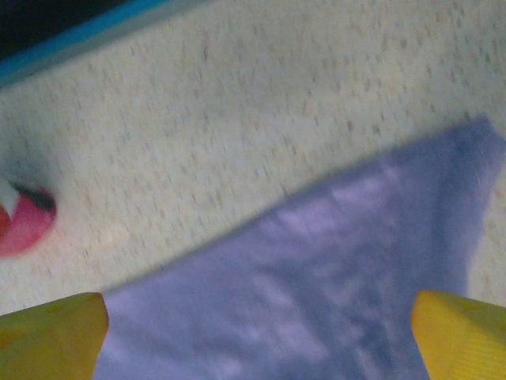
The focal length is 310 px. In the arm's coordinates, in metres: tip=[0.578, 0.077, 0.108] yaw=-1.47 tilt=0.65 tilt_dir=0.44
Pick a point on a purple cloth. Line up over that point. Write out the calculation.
Purple cloth: at (304, 294)
Going straight down, the gripper lands at: (295, 274)
Gap right in the picture ≈ 0.005 m
Gap up in the picture ≈ -0.011 m
Picture right, in the arm's axes = (cos(yaw), sin(yaw)) = (cos(-1.47), sin(-1.47)) = (0.101, -0.995)
Picture up, in the arm's axes = (-sin(yaw), cos(yaw)) = (0.995, 0.101)
Move = gap right × picture right + gap up × picture up = 0.005 × (0.101, -0.995) + (-0.011) × (0.995, 0.101) = (-0.010, -0.006) m
Goal = tip + move = (0.578, 0.077) + (-0.010, -0.006) = (0.568, 0.071) m
Length of the move = √((-0.010)² + (-0.006)²) = 0.012 m
Lined up already (within 0.02 m)? 0.012 < 0.02, so yes
